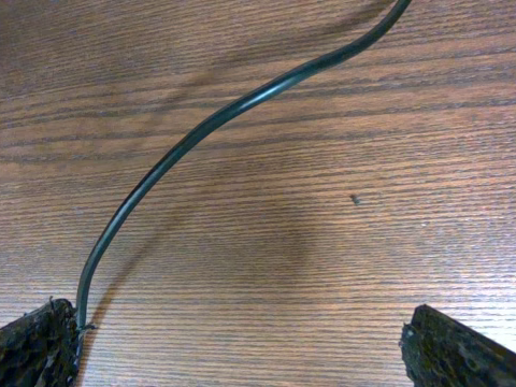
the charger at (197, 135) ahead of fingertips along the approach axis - 7.9 cm
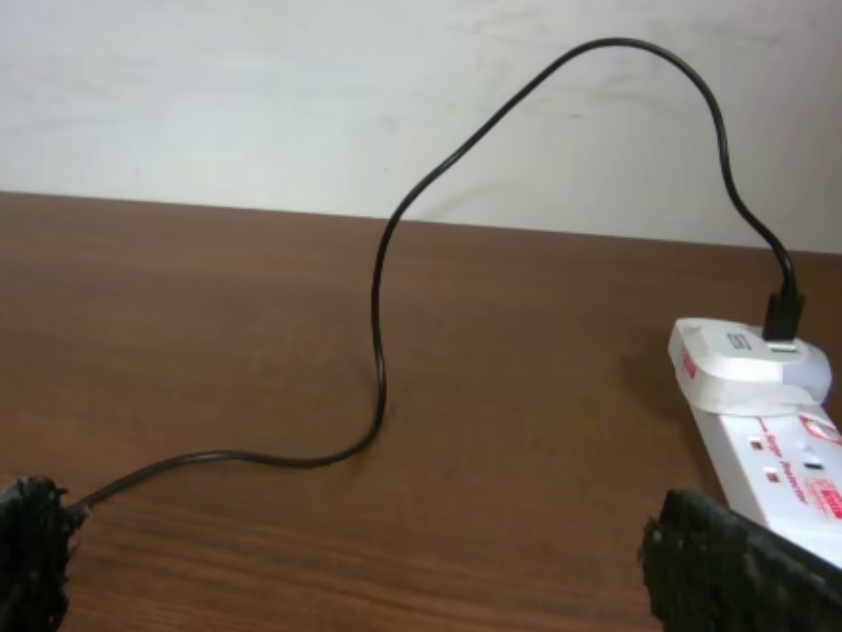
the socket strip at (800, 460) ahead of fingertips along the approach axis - 17.2 cm
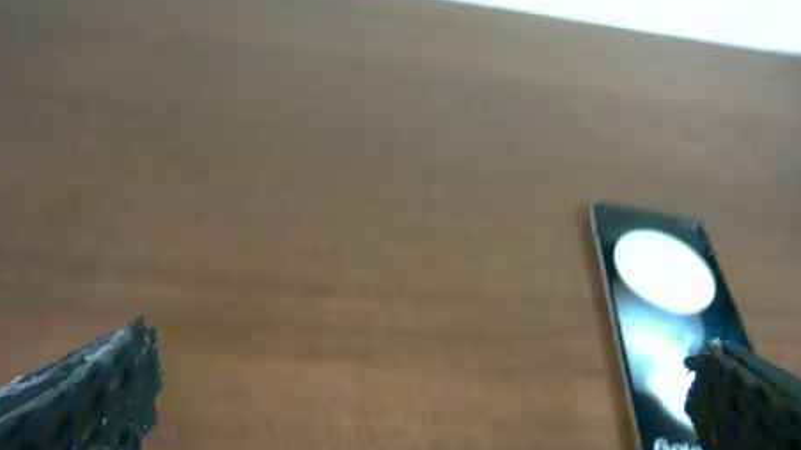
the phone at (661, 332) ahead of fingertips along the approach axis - 14.9 cm
